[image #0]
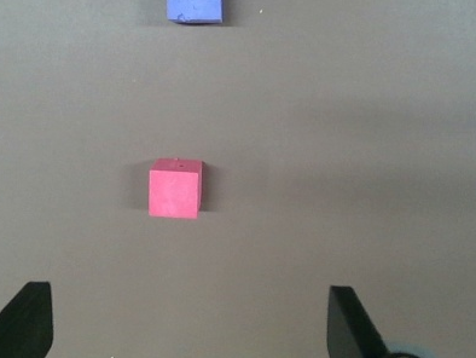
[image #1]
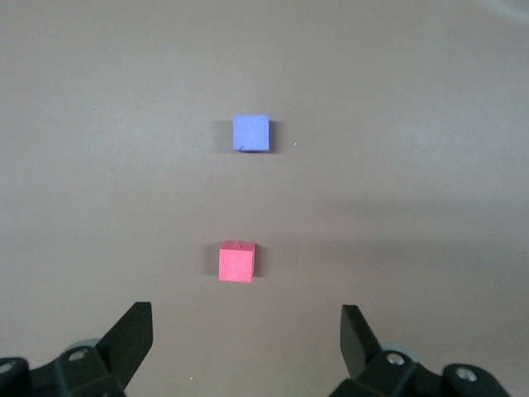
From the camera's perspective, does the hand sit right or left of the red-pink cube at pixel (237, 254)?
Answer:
right
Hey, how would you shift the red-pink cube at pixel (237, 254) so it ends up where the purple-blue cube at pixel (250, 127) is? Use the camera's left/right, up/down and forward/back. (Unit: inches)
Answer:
right: 1.0 inches, then up: 8.7 inches, then back: 1.0 inches
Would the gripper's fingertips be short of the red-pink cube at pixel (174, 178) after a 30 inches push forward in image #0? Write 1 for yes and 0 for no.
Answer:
0
